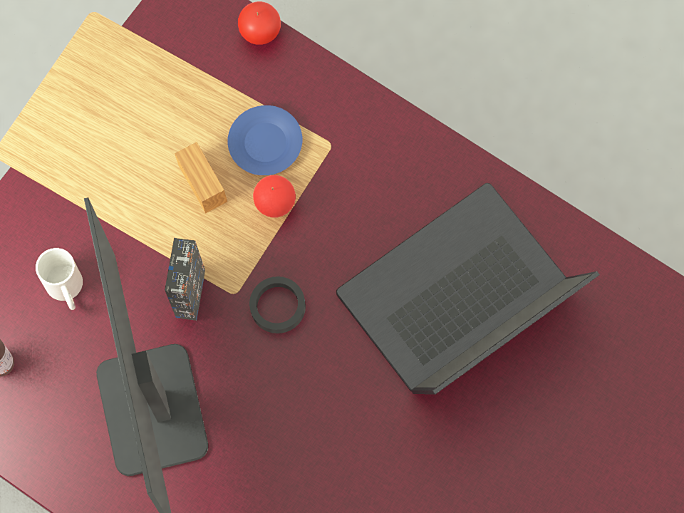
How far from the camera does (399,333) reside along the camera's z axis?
12.972 feet

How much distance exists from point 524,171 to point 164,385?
1.248 metres

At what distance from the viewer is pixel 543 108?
16.111ft

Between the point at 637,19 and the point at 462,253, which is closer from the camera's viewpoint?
the point at 462,253

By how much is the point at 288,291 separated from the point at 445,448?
1.346ft

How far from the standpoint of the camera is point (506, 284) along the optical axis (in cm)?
397.2

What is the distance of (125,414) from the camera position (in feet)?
12.896

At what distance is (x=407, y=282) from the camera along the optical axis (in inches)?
156.80

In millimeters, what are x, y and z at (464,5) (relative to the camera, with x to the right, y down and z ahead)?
(281, -575, 4997)

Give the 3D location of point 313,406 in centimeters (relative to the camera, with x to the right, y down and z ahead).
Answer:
(-5.2, 27.0, 393.1)

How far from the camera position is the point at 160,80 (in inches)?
162.91

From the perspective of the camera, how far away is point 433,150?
4072mm

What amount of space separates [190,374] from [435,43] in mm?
1331

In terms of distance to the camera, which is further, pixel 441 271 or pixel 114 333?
pixel 441 271

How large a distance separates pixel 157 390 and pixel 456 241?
0.640 metres

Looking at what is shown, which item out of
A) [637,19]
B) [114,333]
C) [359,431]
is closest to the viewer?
[114,333]

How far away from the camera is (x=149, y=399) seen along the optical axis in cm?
376.9

